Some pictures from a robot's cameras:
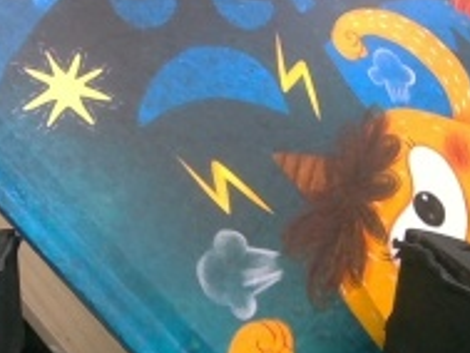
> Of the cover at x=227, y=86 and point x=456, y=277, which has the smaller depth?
point x=456, y=277
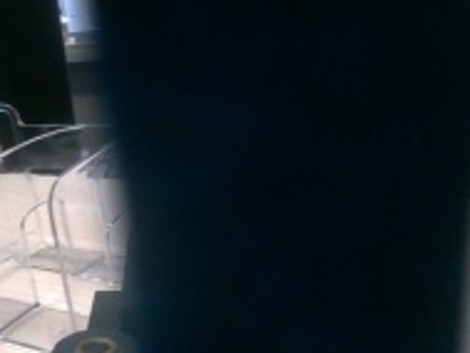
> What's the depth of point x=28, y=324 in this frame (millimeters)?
377
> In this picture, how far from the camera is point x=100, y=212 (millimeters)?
340
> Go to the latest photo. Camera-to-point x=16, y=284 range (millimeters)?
378
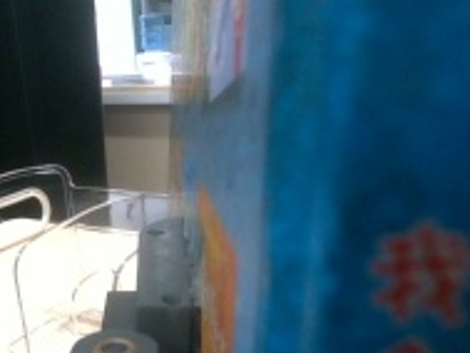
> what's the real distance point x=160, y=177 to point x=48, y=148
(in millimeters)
479
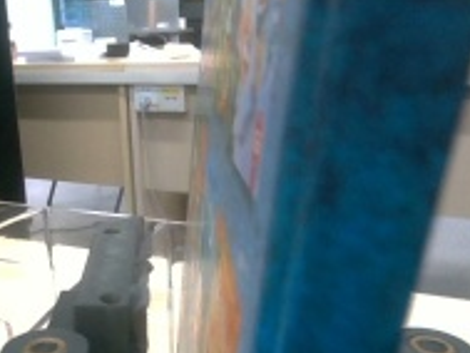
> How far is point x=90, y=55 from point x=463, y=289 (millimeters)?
1467
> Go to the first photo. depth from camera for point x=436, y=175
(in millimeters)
133
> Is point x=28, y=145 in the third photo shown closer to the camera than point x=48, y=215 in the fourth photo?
No.
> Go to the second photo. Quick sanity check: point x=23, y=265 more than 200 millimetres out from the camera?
Yes.
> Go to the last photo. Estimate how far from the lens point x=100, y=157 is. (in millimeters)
1791
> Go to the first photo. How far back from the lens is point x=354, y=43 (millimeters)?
142
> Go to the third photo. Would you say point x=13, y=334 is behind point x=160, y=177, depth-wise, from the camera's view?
No.
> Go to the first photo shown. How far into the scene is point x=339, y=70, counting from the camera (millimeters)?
135
